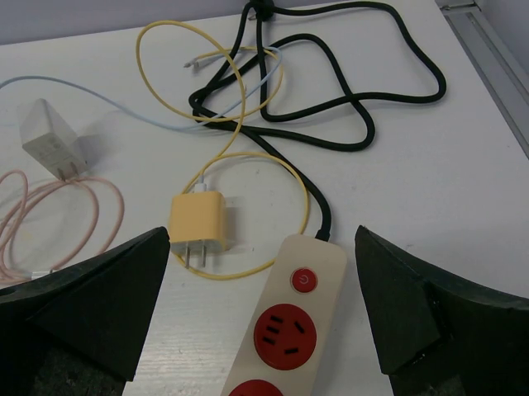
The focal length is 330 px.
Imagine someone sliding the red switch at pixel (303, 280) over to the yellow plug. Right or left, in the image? Left.
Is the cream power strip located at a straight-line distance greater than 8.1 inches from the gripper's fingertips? No.
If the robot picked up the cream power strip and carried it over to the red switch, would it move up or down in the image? Up.
